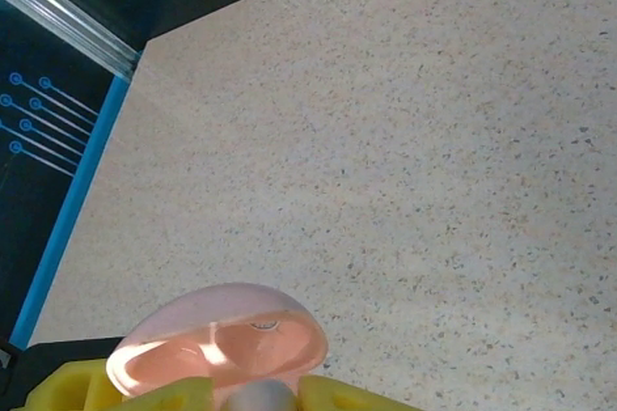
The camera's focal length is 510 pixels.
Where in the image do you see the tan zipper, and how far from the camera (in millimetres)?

I can't spot any tan zipper.

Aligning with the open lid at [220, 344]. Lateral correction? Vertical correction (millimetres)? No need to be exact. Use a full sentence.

Pointing the fingers straight at the open lid at [220, 344] calls for a shift of 7 mm left and 0 mm up.

